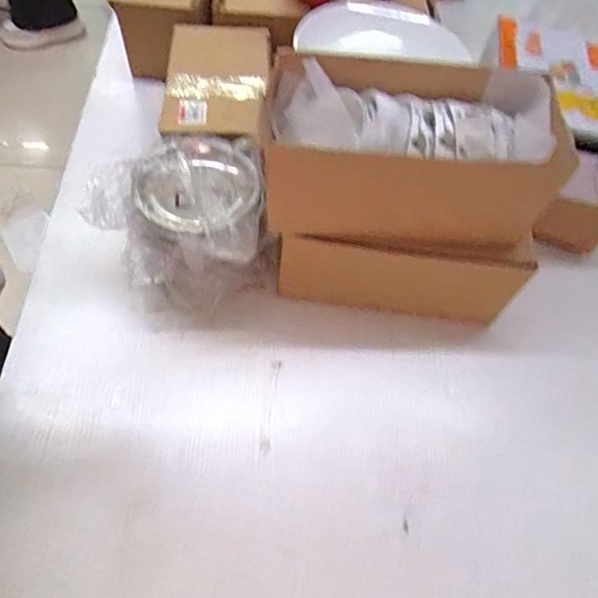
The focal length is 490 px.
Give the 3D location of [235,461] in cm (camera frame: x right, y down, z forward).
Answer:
(-6.6, 17.0, 50.8)

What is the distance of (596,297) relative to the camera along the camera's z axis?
0.65 m

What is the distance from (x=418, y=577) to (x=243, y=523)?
17.3 cm

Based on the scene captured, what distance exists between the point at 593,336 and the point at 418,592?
38.3 cm

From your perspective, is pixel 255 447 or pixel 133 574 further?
pixel 255 447

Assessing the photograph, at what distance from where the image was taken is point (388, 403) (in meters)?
0.53

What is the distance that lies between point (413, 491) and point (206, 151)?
427 mm

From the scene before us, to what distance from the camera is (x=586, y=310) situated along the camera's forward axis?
640 millimetres

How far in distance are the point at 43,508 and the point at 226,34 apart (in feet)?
2.03

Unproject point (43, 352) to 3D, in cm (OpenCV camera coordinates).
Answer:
(-29.1, 6.1, 55.4)

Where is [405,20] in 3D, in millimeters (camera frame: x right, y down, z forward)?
(139, -362, 633)

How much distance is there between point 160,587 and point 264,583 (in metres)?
0.10

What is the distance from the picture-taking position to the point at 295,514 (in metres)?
0.48

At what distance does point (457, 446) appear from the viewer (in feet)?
1.70

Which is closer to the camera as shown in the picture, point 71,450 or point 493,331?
point 71,450

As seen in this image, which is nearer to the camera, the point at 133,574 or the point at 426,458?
the point at 133,574

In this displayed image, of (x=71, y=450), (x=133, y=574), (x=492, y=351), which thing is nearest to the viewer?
(x=133, y=574)

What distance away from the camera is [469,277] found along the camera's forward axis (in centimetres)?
52.3

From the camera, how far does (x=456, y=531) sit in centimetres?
48.2

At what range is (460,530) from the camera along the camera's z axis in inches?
18.99

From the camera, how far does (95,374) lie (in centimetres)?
54.5

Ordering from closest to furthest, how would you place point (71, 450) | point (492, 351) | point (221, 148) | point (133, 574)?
point (133, 574)
point (71, 450)
point (221, 148)
point (492, 351)

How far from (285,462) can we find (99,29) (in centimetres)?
229.6
